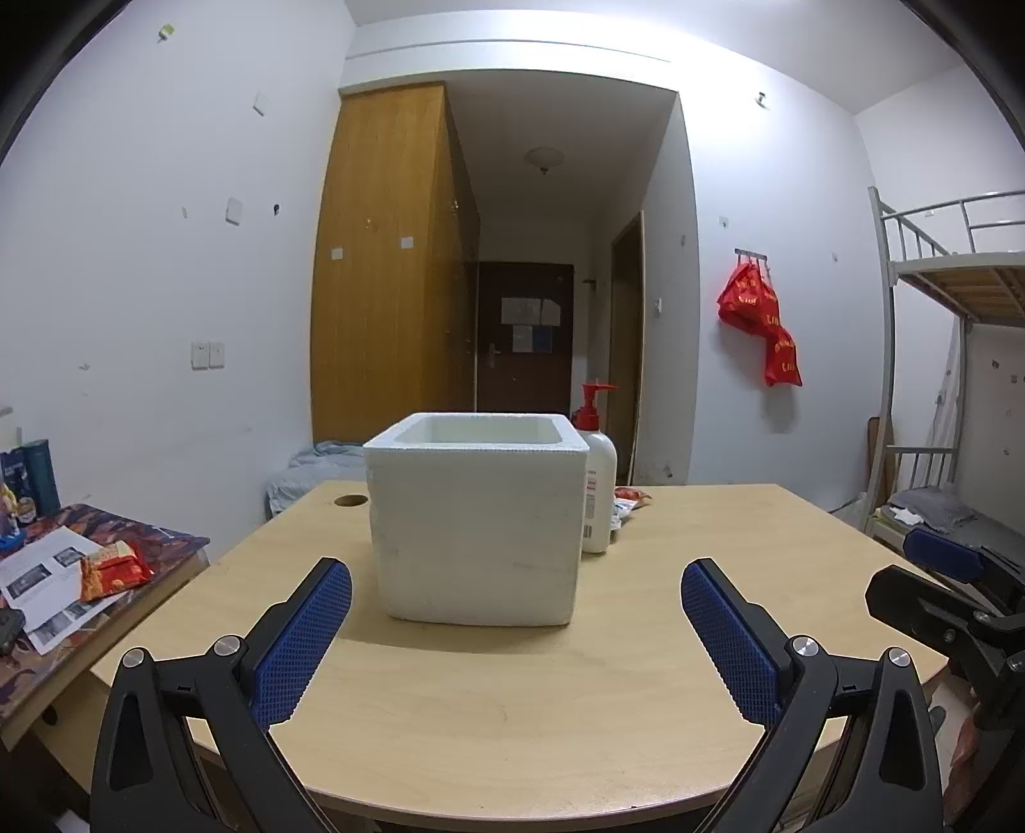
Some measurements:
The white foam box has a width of 17 cm.
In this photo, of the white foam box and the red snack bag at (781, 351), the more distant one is the red snack bag.
